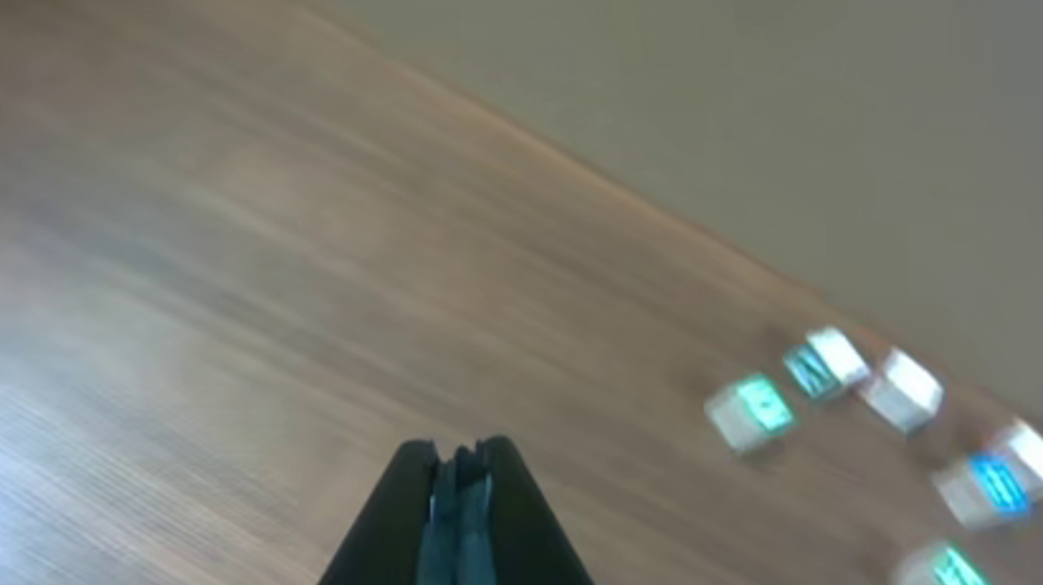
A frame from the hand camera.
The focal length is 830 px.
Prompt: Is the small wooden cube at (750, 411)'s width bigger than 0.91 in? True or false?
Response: true

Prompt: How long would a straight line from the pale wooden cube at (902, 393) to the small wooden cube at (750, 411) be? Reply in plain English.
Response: Approximately 5.1 in.

